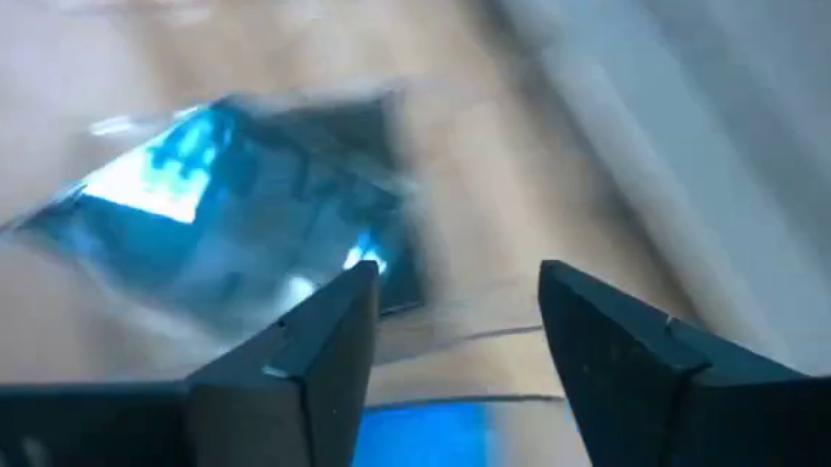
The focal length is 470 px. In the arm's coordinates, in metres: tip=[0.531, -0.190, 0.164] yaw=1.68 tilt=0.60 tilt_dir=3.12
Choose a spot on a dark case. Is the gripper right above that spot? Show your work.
Dark case: at (255, 223)
Going straight down, the gripper lands at: (416, 310)
Error right in the picture ≈ -0.095 m
Error up in the picture ≈ 0.049 m
Picture right, in the arm's axes = (cos(yaw), sin(yaw)) = (cos(1.68), sin(1.68)) = (-0.109, 0.994)
Picture up, in the arm's axes = (-sin(yaw), cos(yaw)) = (-0.994, -0.109)
Move = error right × picture right + error up × picture up = -0.095 × (-0.109, 0.994) + 0.049 × (-0.994, -0.109) = (-0.038, -0.100) m
Goal = tip + move = (0.531, -0.190) + (-0.038, -0.100) = (0.493, -0.290) m
Distance to move = √((-0.038)² + (-0.100)²) = 0.107 m
Lined up (within 0.02 m)? 0.107 ≥ 0.02, so no
